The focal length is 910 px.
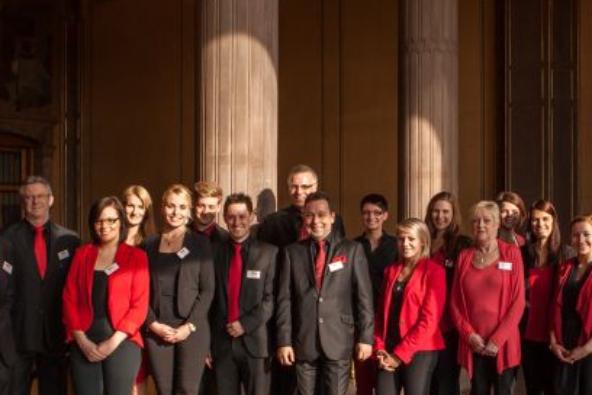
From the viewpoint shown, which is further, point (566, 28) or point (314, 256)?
point (566, 28)

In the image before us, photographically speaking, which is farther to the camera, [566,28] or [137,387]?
[566,28]

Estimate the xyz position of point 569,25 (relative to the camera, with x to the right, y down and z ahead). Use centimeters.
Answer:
(336, -211, 1144)

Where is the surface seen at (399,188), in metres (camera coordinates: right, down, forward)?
(1.07, -0.09, 9.48)

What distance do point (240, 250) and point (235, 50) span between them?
145 centimetres

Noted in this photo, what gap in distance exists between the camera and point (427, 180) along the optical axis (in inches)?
366

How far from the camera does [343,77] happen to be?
1353cm

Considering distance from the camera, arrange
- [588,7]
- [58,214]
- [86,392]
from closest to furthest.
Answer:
[86,392], [588,7], [58,214]

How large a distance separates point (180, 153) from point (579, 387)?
35.8ft

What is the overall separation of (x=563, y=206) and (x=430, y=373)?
6.45 meters

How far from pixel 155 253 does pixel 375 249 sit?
58.8 inches

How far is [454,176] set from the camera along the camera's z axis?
967 centimetres

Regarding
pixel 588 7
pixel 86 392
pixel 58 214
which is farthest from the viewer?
pixel 58 214

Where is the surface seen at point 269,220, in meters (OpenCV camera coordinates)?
(-0.18, 0.15, 5.95)

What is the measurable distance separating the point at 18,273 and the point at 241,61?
6.65ft

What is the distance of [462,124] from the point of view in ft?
40.2

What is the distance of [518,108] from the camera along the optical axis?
11653mm

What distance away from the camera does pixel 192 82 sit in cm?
1542

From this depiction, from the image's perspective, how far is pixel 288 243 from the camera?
583 centimetres

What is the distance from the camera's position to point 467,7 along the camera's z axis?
40.2 ft

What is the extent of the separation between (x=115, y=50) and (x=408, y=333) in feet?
40.5

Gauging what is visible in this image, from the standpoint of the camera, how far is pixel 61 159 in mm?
16786

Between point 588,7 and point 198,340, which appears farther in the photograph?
point 588,7
